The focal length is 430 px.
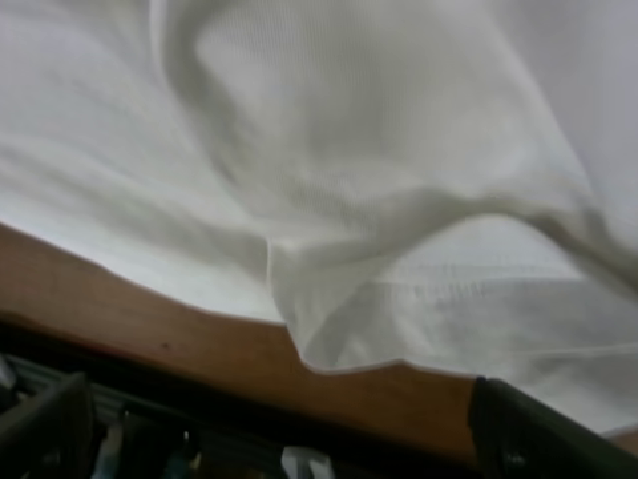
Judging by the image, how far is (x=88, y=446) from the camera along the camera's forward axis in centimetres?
8.9

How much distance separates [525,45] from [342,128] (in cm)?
4.4

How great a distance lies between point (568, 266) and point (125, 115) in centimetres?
12.9

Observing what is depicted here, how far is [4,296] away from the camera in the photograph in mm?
227

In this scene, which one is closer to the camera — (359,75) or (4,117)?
(359,75)

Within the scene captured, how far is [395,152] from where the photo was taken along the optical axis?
4.45 inches

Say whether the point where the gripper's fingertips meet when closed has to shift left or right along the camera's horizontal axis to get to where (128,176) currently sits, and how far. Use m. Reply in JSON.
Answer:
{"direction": "left", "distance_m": 0.059}

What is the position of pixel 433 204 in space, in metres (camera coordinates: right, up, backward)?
(0.030, 0.009, -0.116)

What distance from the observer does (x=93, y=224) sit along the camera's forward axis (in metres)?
0.159

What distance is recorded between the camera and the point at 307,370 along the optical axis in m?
0.208

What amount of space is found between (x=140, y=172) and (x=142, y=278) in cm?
5.1

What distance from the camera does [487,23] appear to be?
0.094 meters

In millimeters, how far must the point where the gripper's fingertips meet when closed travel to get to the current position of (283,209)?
56

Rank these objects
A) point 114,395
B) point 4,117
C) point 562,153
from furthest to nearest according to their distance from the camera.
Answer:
1. point 114,395
2. point 4,117
3. point 562,153

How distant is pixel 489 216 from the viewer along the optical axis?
4.33 inches

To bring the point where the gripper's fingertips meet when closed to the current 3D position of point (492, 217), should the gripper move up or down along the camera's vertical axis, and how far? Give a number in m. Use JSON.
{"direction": "up", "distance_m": 0.040}

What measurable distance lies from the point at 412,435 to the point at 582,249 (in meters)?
0.161

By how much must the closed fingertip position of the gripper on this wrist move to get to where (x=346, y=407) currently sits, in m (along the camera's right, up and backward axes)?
(0.020, -0.054, -0.133)

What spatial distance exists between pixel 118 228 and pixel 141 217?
0.013 m

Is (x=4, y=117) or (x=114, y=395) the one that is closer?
(x=4, y=117)

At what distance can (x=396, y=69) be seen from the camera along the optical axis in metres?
0.104

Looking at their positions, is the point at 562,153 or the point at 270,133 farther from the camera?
the point at 270,133

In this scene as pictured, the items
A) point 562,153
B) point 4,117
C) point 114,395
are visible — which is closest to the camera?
point 562,153

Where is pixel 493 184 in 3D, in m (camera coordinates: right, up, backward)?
(0.042, 0.013, -0.107)

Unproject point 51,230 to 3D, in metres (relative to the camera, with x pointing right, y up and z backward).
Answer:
(-0.110, 0.004, -0.169)

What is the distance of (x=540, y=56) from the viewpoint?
0.094m

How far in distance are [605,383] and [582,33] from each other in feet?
0.311
